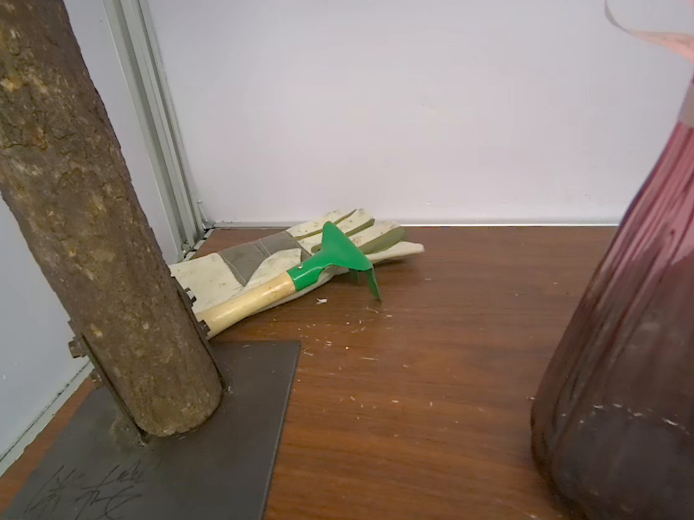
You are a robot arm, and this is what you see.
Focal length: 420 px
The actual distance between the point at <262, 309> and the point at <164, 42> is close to 32.5 cm.
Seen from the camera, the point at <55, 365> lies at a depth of 34.4 cm.
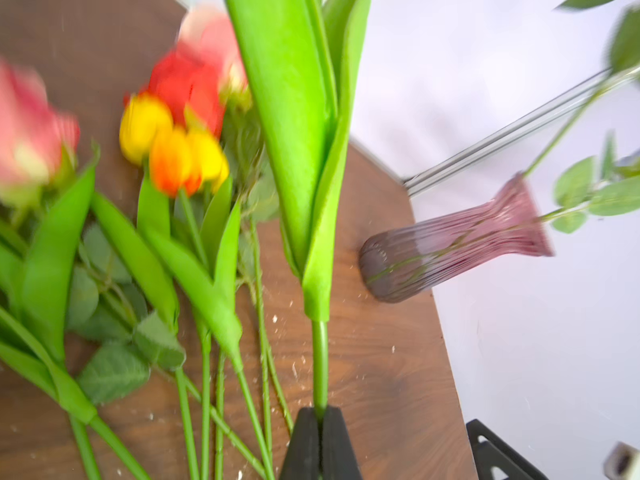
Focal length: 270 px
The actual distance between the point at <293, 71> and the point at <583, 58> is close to 67.0 cm.
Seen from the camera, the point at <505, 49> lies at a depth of 45.8 cm.
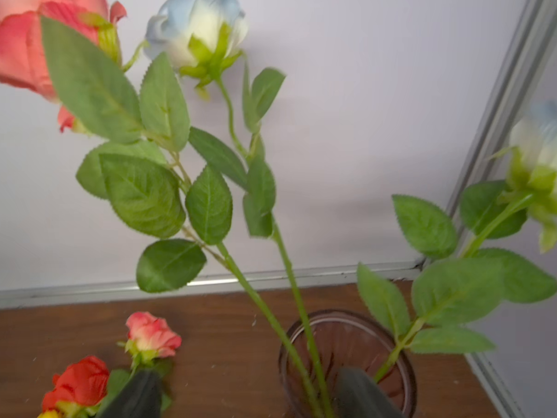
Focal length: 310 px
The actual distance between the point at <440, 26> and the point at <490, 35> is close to 6.5 cm.
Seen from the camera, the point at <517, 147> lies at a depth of 22.6 cm.
